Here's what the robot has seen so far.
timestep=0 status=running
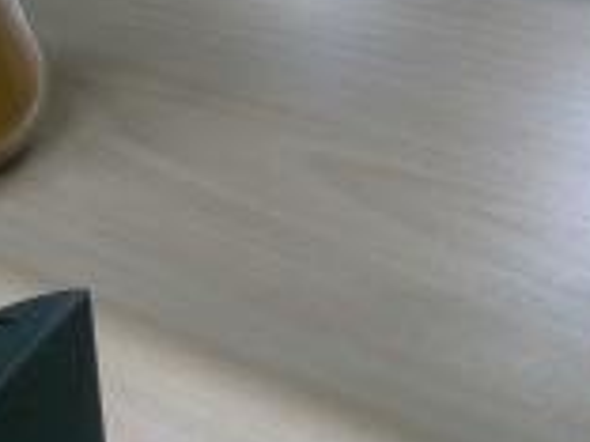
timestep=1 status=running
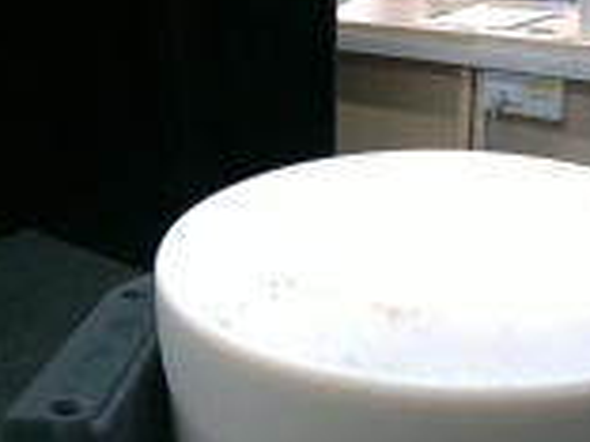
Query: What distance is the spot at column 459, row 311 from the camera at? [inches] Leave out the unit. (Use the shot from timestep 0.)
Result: 6.9
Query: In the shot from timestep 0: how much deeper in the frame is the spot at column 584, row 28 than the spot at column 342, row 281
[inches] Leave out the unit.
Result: 3.1
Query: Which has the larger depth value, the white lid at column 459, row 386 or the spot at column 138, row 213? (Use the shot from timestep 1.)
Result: spot at column 138, row 213
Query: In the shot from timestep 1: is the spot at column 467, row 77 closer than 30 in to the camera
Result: No
